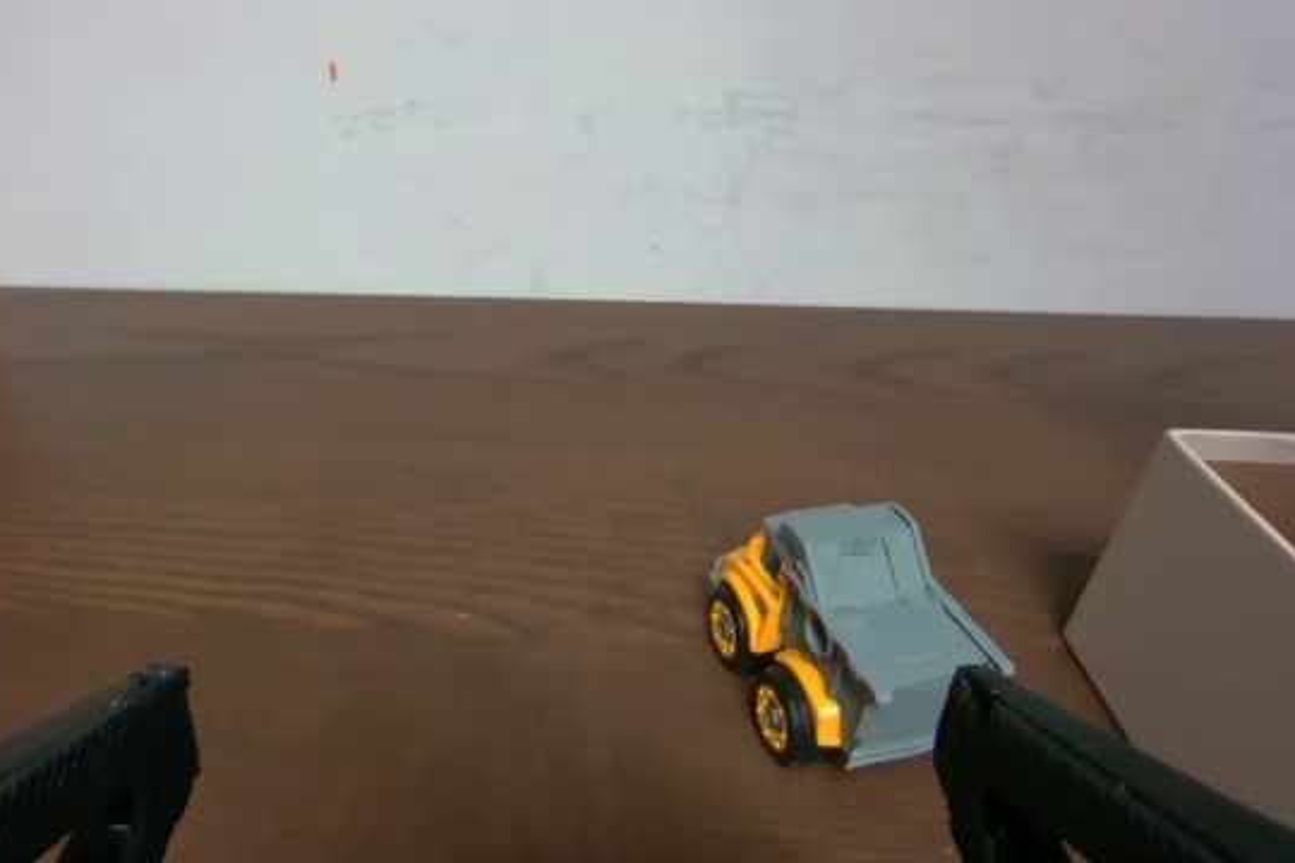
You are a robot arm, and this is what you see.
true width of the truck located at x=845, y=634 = 7.7 centimetres
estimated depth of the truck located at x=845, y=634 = 24.3 centimetres
